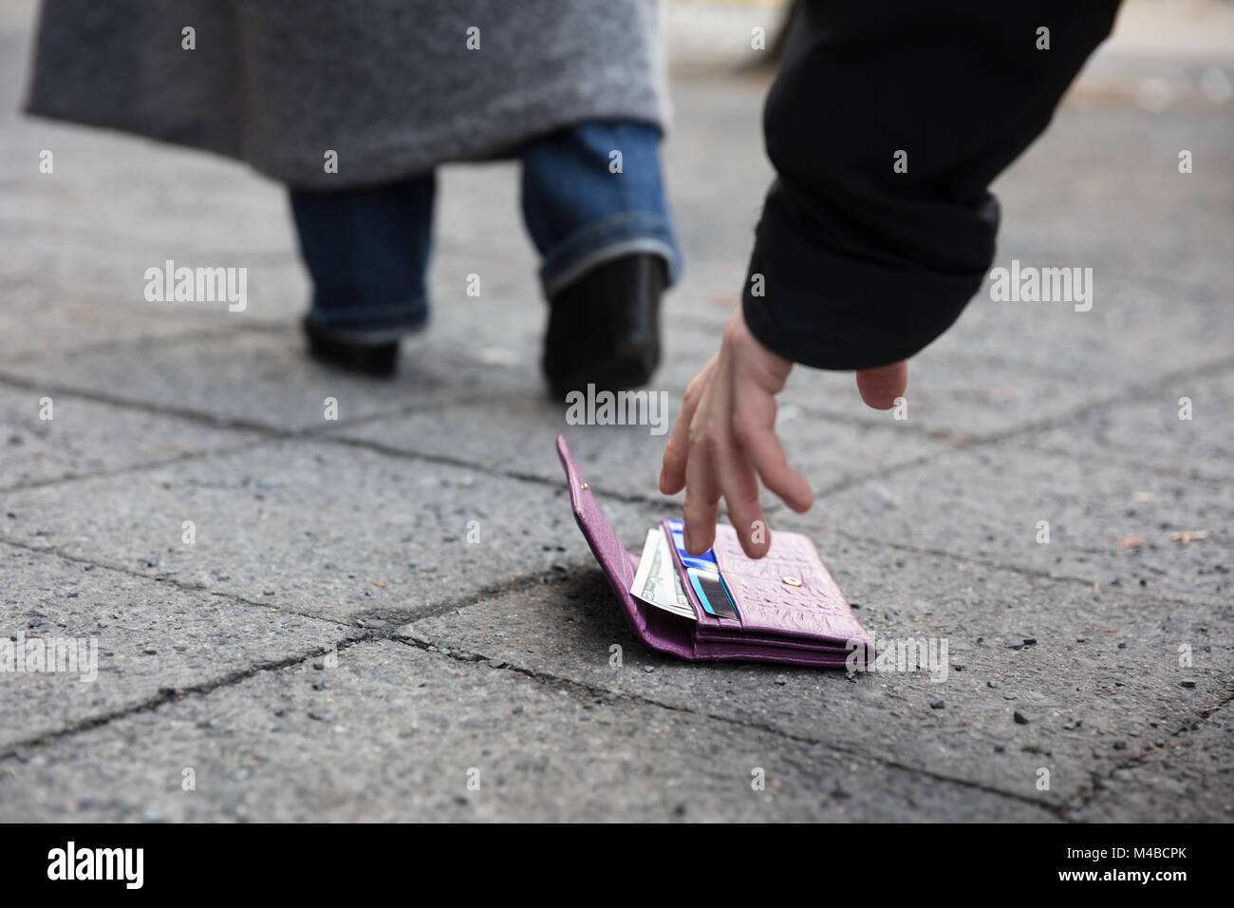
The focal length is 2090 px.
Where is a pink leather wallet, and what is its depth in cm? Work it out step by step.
Position in the image: (757, 590)
Edges: (579, 528), (870, 649)
Span in pixels = √((870 - 579)² + (649 - 528)²) = 315 px
Actual span ≈ 18.4 cm
Depth = focal length · actual span / span in pixels = 2090 · 18.4 / 315 = 122.1 cm
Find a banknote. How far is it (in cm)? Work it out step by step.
Position in the image: (661, 577)
Edges: (646, 531), (675, 614)
Span in pixels = √((675 - 646)² + (614 - 531)²) = 88 px
Actual span ≈ 5.2 cm
Depth = focal length · actual span / span in pixels = 2090 · 5.2 / 88 = 123.5 cm
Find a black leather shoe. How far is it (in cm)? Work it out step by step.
Position in the image: (606, 327)
Edges: (558, 398), (654, 255)
Span in pixels = √((654 - 558)² + (398 - 255)²) = 172 px
Actual span ≈ 14.3 cm
Depth = focal length · actual span / span in pixels = 2090 · 14.3 / 172 = 173.8 cm
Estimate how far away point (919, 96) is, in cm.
93.7
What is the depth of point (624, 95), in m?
1.740
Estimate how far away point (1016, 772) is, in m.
1.101
